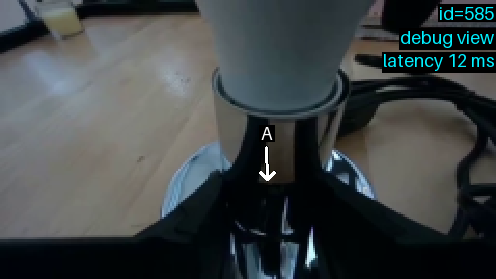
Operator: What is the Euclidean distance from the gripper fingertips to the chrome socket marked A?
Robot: Approx. 0.029 m.
